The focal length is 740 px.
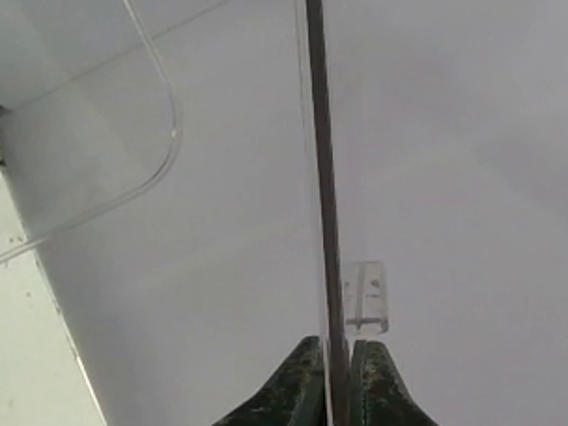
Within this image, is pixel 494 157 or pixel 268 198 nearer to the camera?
pixel 494 157

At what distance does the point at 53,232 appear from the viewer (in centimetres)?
88.6

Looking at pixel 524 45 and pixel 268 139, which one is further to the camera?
pixel 268 139

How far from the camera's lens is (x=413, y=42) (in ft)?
2.58

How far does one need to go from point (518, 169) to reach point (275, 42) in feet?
0.98

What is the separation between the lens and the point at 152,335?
2.776 ft

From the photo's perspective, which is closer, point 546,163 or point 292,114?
point 546,163

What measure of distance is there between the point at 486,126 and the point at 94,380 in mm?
509

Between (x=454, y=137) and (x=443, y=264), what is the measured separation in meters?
0.13

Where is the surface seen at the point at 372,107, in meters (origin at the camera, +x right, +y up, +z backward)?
(0.096, 0.113, -0.794)

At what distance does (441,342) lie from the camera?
0.76m

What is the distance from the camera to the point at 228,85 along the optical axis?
841 mm

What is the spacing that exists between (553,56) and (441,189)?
17.8cm

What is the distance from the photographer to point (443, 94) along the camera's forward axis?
775 mm

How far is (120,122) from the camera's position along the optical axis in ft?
2.87

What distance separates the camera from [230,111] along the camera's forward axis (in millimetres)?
838

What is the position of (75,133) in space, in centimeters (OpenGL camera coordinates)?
(-23.8, 9.0, -88.8)

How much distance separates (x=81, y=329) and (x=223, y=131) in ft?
0.91

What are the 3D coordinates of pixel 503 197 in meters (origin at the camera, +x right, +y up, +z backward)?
(0.229, 0.017, -0.750)

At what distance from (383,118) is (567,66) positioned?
19.7cm

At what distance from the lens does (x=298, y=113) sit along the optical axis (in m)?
0.82
